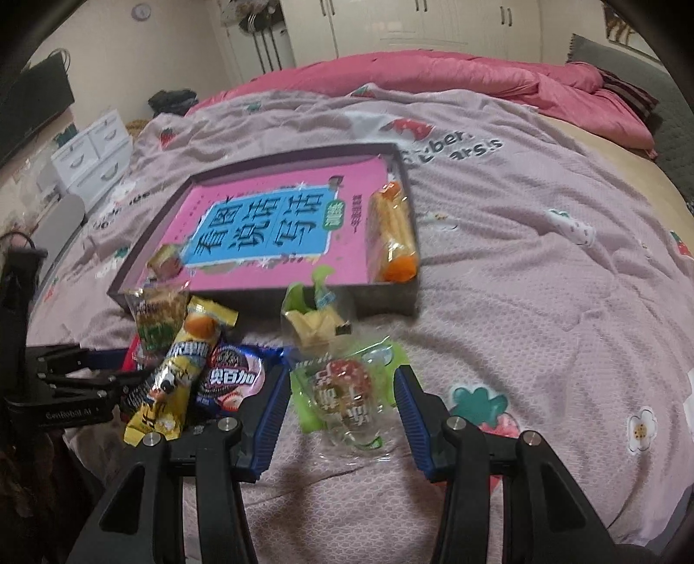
Find the distance between the spot at pixel x=267, y=252 and the camera. Use mm. Digits only. Answer: 234
Estimate how far from the lens the spot at pixel x=240, y=152 is. Use mm. Digits only. Answer: 396
The spot at pixel x=479, y=340 closer than the spot at pixel x=387, y=470? Answer yes or no. Answer: no
Depth of the spot at pixel x=487, y=135 from the viewer? Use mm. Digits only. Answer: 309
How much farther than the spot at pixel x=306, y=466 is the spot at pixel x=459, y=192 from the camera? Use mm. Digits only. Answer: 117
How far from the spot at pixel x=267, y=252 is the spot at pixel x=240, y=152? Use mm. Digits only. Answer: 298
